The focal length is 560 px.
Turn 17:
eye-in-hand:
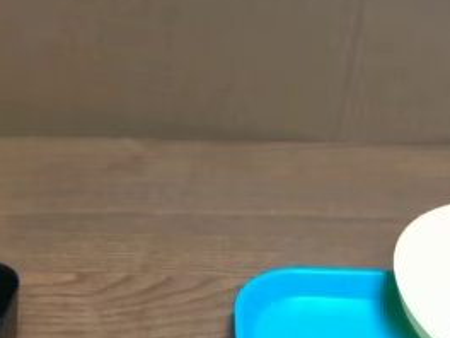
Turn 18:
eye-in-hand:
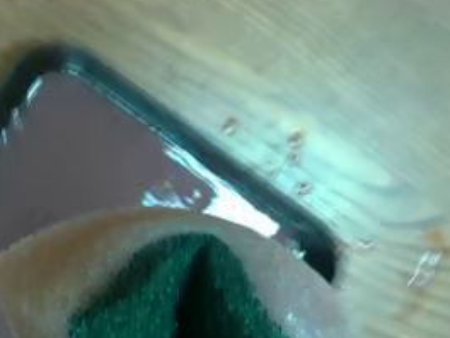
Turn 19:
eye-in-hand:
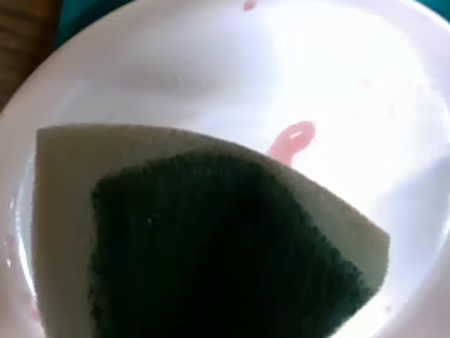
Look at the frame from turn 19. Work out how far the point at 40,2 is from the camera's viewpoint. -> 0.173 m
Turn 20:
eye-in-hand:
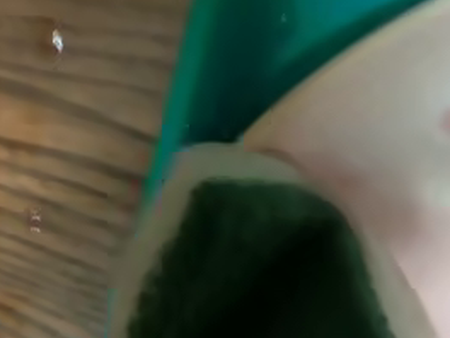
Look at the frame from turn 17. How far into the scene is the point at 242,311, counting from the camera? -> 0.347 m
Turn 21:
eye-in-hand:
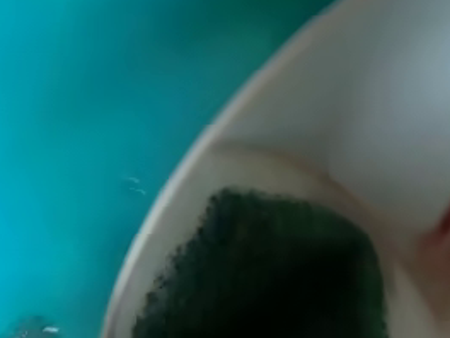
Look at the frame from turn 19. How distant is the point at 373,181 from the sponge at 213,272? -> 0.138 m
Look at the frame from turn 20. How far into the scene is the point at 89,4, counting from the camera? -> 0.108 m
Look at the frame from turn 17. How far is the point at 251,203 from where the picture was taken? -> 0.499 m
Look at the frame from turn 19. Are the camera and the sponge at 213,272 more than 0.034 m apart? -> yes
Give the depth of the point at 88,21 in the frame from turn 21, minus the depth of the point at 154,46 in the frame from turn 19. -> -0.074 m
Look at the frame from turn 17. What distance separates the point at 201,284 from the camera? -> 0.391 m
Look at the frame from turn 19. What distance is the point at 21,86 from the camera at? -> 0.183 m
